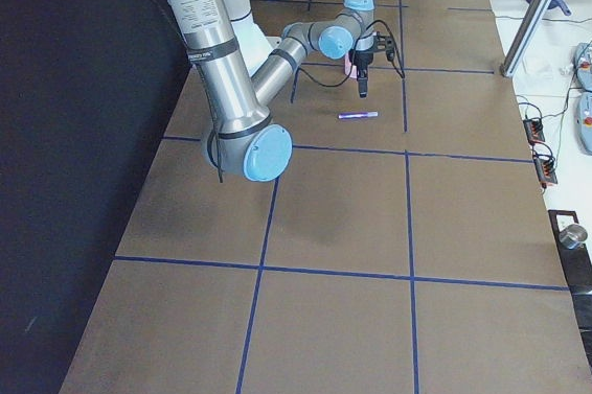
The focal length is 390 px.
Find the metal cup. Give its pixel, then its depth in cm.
(573, 235), 109.2 cm
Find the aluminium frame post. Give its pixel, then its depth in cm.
(536, 19), 123.6 cm
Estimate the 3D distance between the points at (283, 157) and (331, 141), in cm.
48.1
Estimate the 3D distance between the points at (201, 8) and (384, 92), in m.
0.861
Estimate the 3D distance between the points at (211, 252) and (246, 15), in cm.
76.8
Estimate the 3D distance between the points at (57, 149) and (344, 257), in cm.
74.9
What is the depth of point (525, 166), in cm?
121.0
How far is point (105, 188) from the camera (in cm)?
113.4
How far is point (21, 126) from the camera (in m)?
0.792
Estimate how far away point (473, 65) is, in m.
1.480
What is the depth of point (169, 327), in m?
0.939
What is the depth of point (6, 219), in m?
0.779
